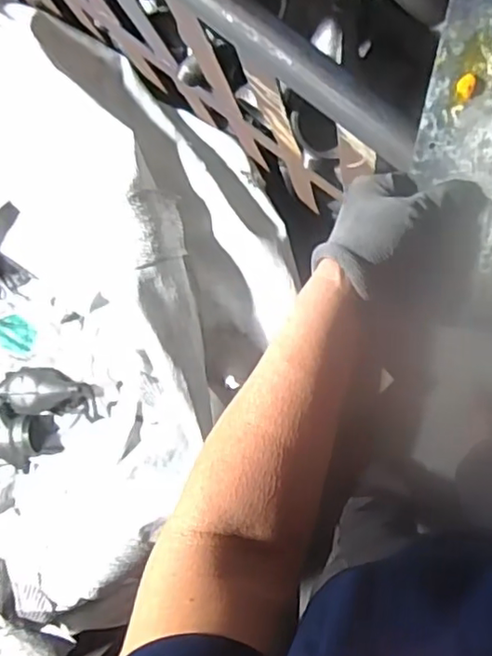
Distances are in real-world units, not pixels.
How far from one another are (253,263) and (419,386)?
0.409m

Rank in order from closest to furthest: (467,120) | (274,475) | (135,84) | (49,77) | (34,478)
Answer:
(274,475)
(467,120)
(135,84)
(49,77)
(34,478)

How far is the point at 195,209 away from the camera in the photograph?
0.923 meters

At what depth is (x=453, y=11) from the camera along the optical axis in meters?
0.423

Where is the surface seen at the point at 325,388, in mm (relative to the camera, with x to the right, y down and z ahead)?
(52, 40, 366)

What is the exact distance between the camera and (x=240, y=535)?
320 millimetres

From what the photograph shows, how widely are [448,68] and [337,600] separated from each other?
1.169 ft

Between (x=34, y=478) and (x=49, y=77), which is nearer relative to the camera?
(x=49, y=77)

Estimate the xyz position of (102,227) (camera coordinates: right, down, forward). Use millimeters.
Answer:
(-232, -160, 1128)

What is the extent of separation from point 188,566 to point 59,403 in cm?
91.0

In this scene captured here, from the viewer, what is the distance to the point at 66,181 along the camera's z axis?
1.085 metres

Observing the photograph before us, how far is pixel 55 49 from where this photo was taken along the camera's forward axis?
875 mm

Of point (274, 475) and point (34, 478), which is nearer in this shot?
point (274, 475)

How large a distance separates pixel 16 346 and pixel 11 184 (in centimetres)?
27.9

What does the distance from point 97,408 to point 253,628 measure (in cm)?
94.5

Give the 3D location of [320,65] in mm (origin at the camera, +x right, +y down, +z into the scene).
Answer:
(57, -177, 443)

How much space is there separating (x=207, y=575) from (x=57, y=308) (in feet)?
3.033

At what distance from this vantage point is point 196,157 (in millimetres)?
910

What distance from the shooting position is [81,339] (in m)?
1.154

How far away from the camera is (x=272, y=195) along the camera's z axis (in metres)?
0.959

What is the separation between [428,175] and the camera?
0.424 meters

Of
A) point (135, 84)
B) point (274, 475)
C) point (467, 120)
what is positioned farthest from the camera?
point (135, 84)
